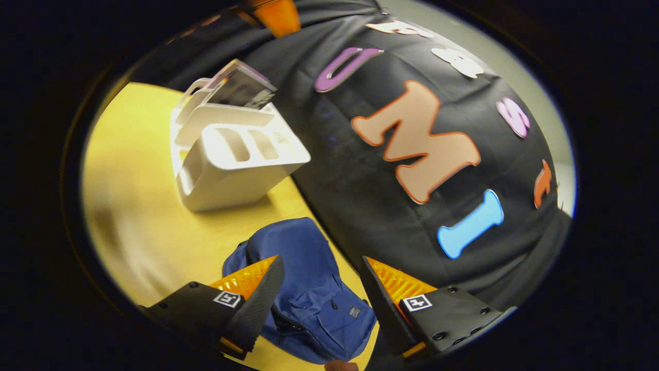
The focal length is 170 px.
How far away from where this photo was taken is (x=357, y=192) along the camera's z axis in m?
0.553

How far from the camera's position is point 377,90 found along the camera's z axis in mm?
470

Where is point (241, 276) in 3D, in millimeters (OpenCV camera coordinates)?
(-61, 69, 88)

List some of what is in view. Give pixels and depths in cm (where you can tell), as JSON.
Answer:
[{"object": "blue cloth schoolbag", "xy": [309, 288], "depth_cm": 30.5}, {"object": "yellow wooden bench", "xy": [139, 217]}, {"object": "white plastic bookshelf", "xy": [231, 165], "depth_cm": 21.3}]

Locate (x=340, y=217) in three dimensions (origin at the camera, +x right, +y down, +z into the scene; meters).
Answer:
(0.041, 0.114, 0.589)

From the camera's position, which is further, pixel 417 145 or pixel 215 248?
pixel 417 145

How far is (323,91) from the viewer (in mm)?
530

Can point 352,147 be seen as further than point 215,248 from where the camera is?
Yes

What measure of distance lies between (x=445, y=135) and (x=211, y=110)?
68.3 centimetres

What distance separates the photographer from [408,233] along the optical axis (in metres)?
0.498

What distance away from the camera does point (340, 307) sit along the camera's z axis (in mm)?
295

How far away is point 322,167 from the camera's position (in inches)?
23.41

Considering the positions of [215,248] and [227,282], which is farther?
[215,248]

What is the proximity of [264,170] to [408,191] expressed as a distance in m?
0.427

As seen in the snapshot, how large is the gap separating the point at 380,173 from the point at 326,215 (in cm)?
26.3

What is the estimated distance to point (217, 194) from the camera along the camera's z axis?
0.860 ft

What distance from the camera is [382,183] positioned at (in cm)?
51.7
